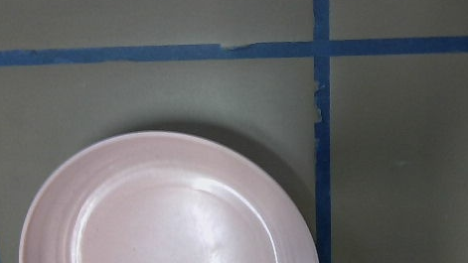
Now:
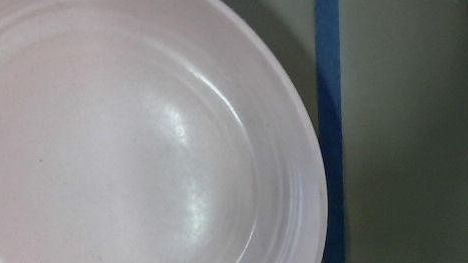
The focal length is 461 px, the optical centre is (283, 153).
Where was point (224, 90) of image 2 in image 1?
[257, 211]
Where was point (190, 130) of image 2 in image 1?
[234, 234]
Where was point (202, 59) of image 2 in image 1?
[245, 191]
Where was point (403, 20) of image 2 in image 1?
[369, 175]
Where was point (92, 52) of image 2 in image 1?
[176, 184]
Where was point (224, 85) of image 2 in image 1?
[257, 208]
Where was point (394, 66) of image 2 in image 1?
[363, 201]
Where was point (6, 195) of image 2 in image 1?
out of view
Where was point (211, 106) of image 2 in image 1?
[249, 220]
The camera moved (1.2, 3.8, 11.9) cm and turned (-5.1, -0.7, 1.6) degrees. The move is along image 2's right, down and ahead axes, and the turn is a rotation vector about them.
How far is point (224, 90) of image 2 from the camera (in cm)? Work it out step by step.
Match in image 1: (257, 211)
Lens distortion: small
Without the rotation = (257, 211) rotated by (5.1, 0.7, -1.6) degrees = (264, 170)
Disparity in y = 170 - 90 = 80 px
Pixels from centre = 170 - 153 = 17 px
Depth = (focal length · move down - pixels from centre · move ahead) / disparity = (461 · 3.8 - 17 · 11.9) / 80 = (1751.8 - 202.3) / 80 = 1549.5 / 80 = 19.4 cm
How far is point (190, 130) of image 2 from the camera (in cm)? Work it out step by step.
Match in image 1: (234, 234)
Lens distortion: small
Without the rotation = (234, 234) rotated by (5.1, 0.7, -1.6) degrees = (242, 193)
Disparity in y = 193 - 130 = 63 px
Pixels from centre = 193 - 153 = 40 px
Depth = (focal length · move down - pixels from centre · move ahead) / disparity = (461 · 3.8 - 40 · 11.9) / 63 = (1751.8 - 476) / 63 = 1275.8 / 63 = 20.3 cm
